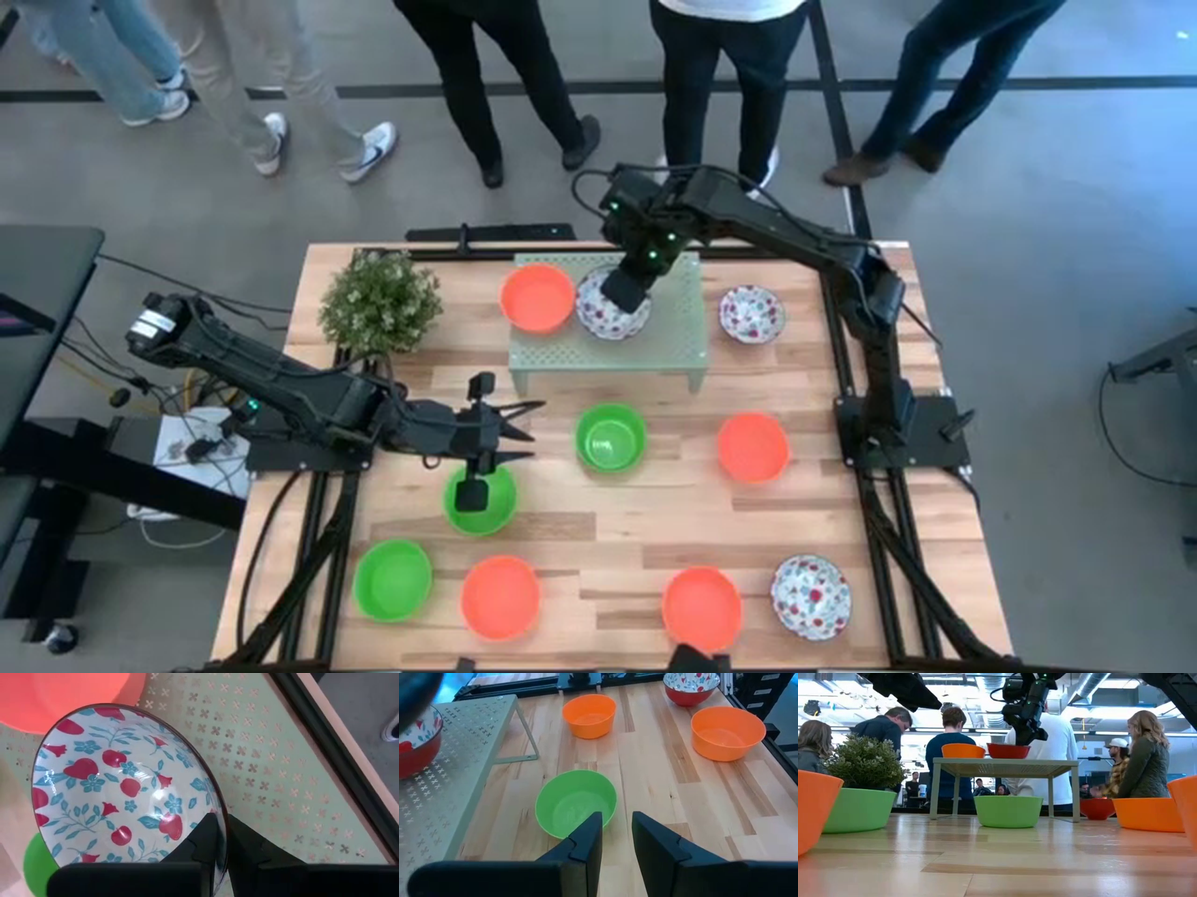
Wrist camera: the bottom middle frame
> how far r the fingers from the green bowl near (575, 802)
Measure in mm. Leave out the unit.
237
